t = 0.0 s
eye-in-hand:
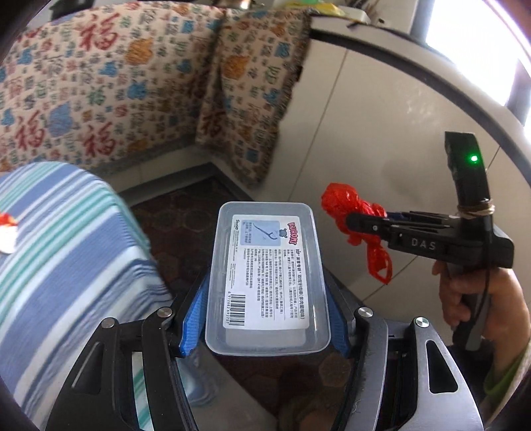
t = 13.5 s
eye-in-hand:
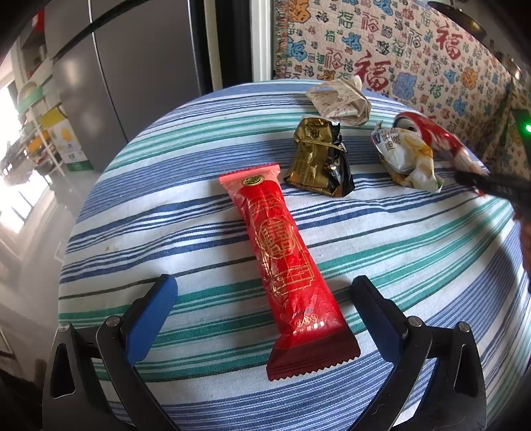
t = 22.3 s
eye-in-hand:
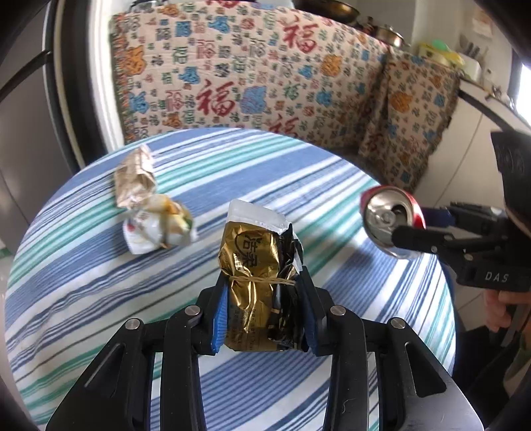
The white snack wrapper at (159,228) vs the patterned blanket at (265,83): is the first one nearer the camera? Yes
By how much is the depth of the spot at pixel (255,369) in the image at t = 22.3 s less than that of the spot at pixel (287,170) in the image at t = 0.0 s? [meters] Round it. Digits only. 0.47
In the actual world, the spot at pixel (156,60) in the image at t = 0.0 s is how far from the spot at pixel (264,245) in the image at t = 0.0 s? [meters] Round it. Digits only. 0.61
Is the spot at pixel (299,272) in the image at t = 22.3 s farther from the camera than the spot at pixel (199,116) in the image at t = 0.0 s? No
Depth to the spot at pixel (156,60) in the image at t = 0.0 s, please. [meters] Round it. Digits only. 0.38
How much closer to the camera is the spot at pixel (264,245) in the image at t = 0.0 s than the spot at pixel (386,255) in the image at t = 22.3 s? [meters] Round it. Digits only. 0.08
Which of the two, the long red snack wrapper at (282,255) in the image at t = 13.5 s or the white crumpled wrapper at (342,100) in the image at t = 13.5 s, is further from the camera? white crumpled wrapper
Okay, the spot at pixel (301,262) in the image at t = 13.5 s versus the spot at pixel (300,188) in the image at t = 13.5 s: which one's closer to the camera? spot at pixel (301,262) in the image at t = 13.5 s
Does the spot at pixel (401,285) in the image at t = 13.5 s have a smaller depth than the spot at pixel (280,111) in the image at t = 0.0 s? Yes
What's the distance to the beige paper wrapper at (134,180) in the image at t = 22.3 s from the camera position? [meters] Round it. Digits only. 0.20
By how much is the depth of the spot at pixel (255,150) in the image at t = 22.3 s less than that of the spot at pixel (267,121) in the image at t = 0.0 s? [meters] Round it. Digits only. 0.20
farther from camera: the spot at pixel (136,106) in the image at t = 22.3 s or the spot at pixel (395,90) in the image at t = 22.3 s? spot at pixel (395,90) in the image at t = 22.3 s
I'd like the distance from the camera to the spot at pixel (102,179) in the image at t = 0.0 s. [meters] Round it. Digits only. 0.50
